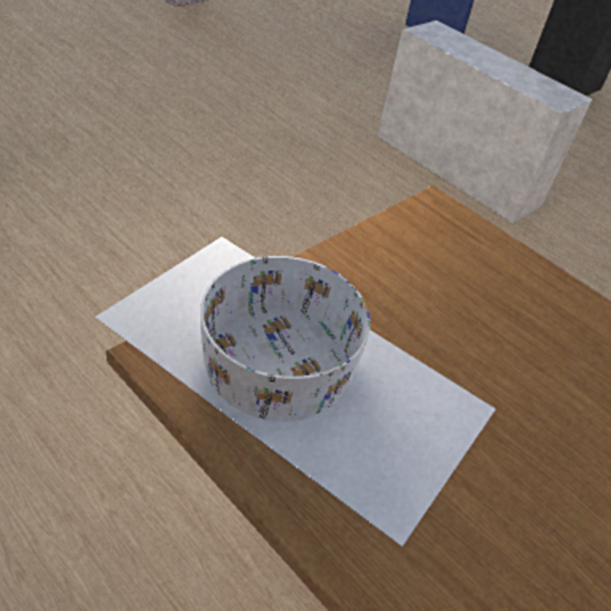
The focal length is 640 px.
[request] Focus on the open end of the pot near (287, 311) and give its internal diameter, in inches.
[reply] 8.5
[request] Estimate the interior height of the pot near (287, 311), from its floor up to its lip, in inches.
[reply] 3.8
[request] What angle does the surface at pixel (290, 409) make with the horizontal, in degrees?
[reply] 84
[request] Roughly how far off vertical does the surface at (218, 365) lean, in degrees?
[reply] 3
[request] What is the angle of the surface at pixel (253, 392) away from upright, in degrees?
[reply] 3
